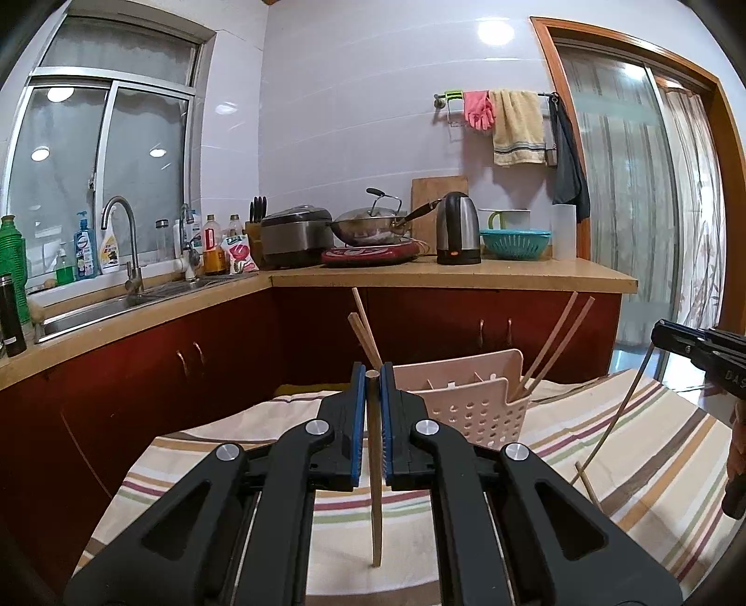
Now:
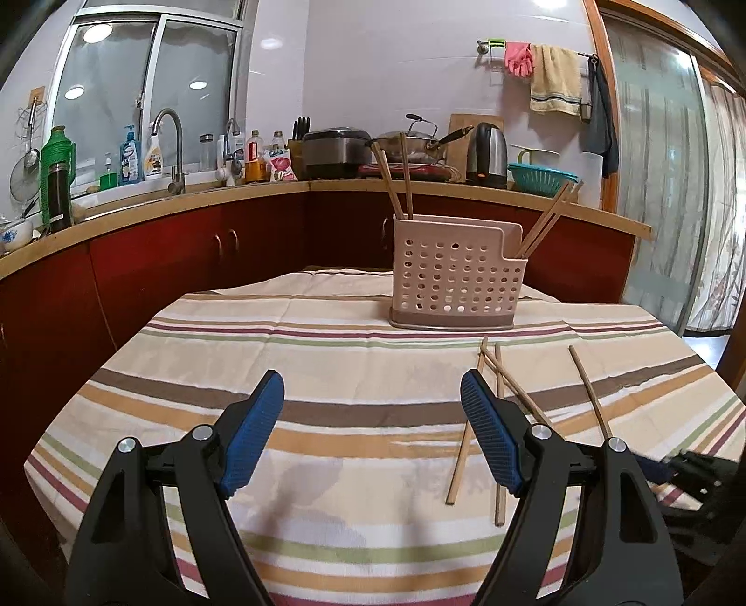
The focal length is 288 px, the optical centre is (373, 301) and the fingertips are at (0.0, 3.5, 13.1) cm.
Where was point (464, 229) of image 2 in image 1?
[465, 389]
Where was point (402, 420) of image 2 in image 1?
[421, 603]
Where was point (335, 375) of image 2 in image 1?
[342, 558]
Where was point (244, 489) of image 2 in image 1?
out of view
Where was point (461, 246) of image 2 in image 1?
[461, 406]
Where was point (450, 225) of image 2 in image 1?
[449, 389]
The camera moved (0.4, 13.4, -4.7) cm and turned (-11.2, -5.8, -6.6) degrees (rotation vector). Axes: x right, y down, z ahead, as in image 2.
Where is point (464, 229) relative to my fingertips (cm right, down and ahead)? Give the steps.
In image 1: (465, 389)
Lens distortion: too large to triangulate
Depth by eye ≈ 32.4 cm
Right of the camera ≈ 10.8 cm
Down from the camera ≈ -8.6 cm
From the fingertips = (right, down, depth) - fingertips = (10.8, -8.6, 32.4) - (0.0, 3.5, 13.1) = (10.8, -12.1, 19.3) cm
Would the fingertips close on that exact spot? no
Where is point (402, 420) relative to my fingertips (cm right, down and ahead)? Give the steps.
In image 1: (421, 603)
Lens distortion: too large to triangulate
Depth by eye ≈ 24.0 cm
Right of the camera ≈ 2.5 cm
Down from the camera ≈ 10.6 cm
From the fingertips = (right, down, depth) - fingertips = (2.5, 10.6, 24.0) - (0.0, 3.5, 13.1) = (2.5, 7.1, 10.9) cm
Would the fingertips close on that exact spot? no
